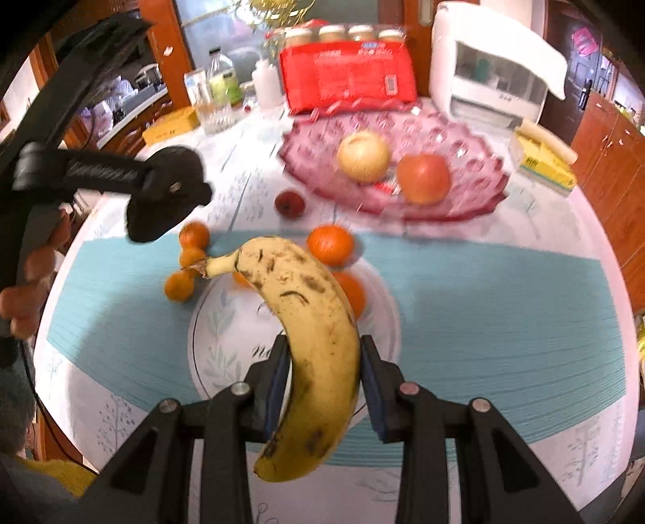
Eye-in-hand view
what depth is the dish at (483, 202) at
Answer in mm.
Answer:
Around 201 mm.
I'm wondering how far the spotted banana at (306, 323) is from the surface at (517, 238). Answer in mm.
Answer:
Around 307 mm.
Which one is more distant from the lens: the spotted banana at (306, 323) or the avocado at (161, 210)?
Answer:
The avocado.
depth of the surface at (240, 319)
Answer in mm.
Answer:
Around 228 mm.
